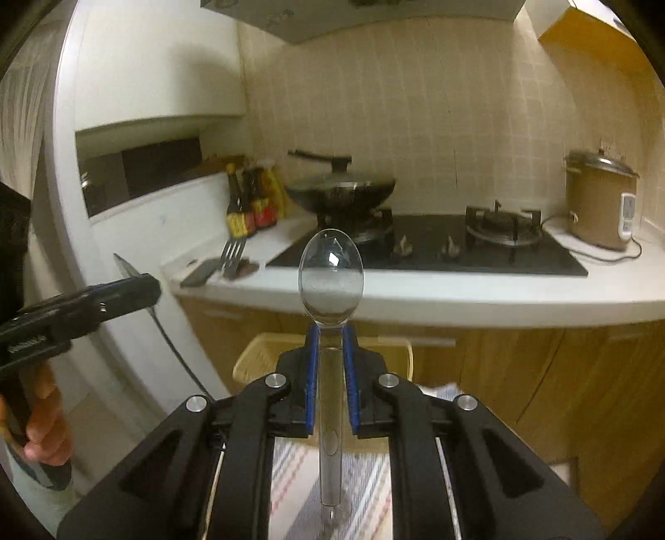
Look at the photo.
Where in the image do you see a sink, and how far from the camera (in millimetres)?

I can't see the sink here.

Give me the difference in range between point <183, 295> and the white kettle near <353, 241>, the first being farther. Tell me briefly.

I don't see the white kettle anywhere in the frame.

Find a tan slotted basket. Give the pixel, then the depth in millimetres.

<258, 357>, 292 millimetres

